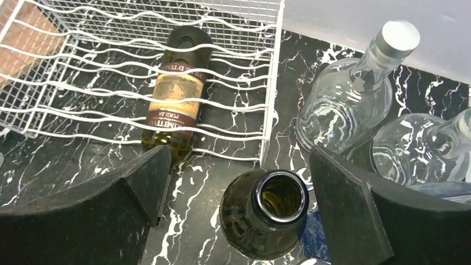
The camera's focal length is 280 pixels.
(1) If the robot exchanged the positions of the silver cap at x=397, y=37 and the wine bottle at x=181, y=86, would the silver cap at x=397, y=37 appear on the left or right of the wine bottle at x=181, y=86?
Solution: left
(2) Which has less clearance from the photo's bottom edge, the silver cap at x=397, y=37 or the wine bottle at x=181, y=86?
Solution: the wine bottle
(3) If a portrait-mode effect kept the foreground crisp and blurred the background, which of the wine bottle at x=181, y=86 or the silver cap at x=397, y=37 would end up blurrier?
Solution: the wine bottle
(4) A list sorted from nearest to farthest from the camera puts the wine bottle at x=181, y=86 before the silver cap at x=397, y=37. Is that order correct or wrong?
Solution: wrong
(5) To make the silver cap at x=397, y=37's bounding box enclose the wine bottle at x=181, y=86 as well, do you extend it on the left or right side?
Solution: left
